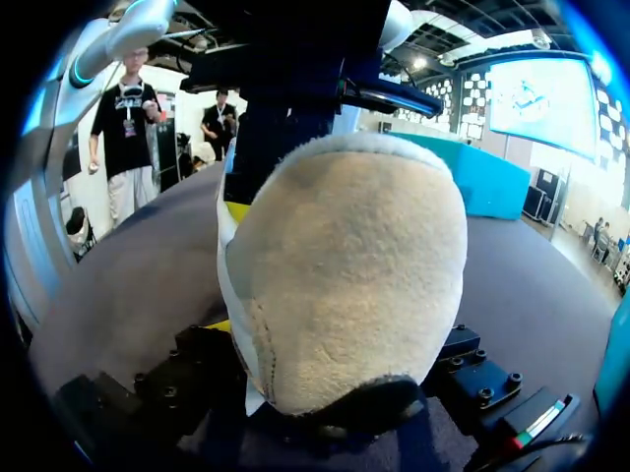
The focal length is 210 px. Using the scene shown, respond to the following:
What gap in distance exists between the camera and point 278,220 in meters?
0.05

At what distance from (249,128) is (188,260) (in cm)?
17.2

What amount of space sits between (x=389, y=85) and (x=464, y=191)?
1.152 feet

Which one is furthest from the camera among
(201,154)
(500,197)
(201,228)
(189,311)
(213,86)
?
(201,154)

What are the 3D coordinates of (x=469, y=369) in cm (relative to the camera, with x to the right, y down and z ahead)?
(5.2, 4.7, 5.3)

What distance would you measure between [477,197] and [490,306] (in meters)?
0.29

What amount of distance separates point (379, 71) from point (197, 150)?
427.8cm

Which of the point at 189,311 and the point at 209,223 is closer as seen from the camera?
the point at 189,311

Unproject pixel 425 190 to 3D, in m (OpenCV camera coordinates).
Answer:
(0.024, -0.013, 0.046)

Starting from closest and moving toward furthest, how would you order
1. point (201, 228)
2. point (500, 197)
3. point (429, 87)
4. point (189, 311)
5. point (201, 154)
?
point (189, 311), point (201, 228), point (500, 197), point (201, 154), point (429, 87)

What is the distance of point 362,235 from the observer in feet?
0.15

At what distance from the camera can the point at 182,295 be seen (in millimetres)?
143

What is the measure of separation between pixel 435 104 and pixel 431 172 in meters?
0.06

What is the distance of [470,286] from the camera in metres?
0.17

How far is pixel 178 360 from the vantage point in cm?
5.1

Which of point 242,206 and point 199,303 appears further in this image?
point 199,303

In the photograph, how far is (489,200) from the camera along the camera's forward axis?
0.35 m

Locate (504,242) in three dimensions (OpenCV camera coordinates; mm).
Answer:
(312, 1, 270)

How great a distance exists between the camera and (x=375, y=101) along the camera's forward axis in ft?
0.26

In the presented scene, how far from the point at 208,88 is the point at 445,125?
261.34 inches

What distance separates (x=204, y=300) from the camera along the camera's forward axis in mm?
143

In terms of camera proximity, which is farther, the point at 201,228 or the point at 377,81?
the point at 201,228

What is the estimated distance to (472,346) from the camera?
0.06m
